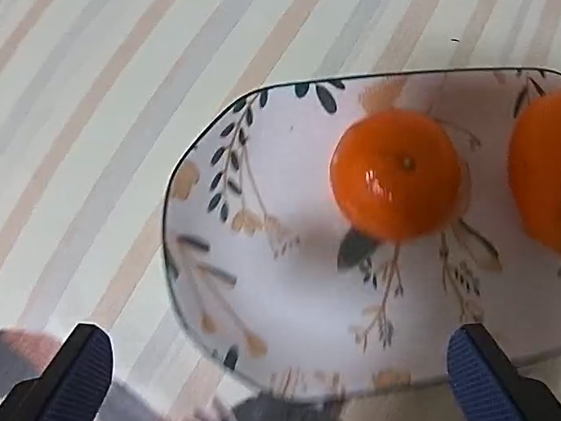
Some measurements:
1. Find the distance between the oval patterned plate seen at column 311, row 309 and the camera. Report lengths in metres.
0.248
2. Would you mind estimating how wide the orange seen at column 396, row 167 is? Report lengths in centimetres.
6.1
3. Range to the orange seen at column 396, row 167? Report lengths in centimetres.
21.2
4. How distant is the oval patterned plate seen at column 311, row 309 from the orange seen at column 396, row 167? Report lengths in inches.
3.4
